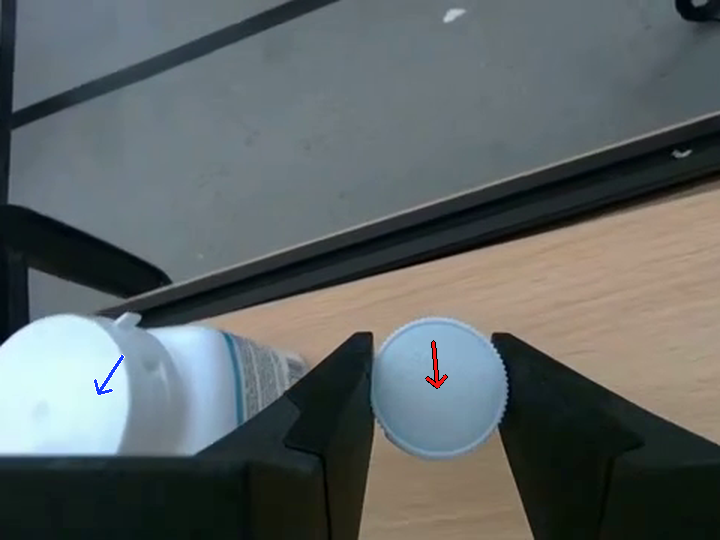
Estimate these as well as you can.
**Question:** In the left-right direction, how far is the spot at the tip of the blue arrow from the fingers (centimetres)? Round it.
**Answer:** Left by 6 cm.

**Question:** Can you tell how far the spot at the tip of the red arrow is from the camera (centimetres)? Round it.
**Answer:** 9 cm.

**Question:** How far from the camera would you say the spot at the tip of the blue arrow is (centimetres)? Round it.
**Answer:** 9 cm.

